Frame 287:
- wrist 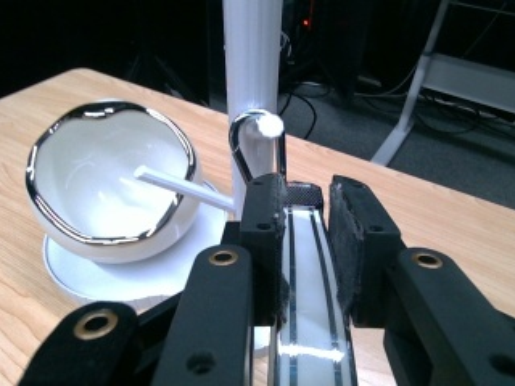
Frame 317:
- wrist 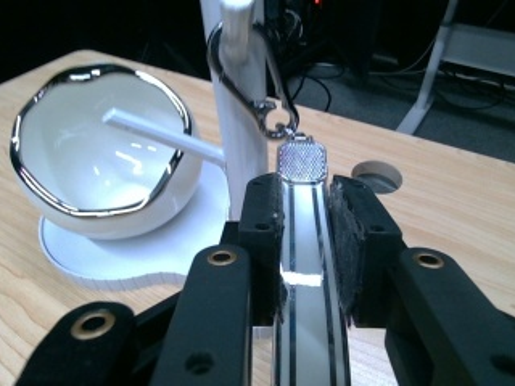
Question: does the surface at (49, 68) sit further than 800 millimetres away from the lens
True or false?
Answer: false

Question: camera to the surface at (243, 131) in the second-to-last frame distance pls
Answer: 136 millimetres

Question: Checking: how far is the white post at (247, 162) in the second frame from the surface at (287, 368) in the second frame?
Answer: 79 millimetres

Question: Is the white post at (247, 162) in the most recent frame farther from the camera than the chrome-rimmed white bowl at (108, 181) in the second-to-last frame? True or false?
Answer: false

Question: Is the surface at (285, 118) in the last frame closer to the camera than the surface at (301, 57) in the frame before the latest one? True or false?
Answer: true

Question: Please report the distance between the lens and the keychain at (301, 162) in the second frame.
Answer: 115 millimetres

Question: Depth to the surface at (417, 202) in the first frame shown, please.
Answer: 381 millimetres

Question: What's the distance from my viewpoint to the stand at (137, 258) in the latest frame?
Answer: 276 millimetres

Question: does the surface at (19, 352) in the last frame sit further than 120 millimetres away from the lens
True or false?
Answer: true

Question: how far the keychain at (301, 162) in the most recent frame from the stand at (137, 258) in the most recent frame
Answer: 202 millimetres

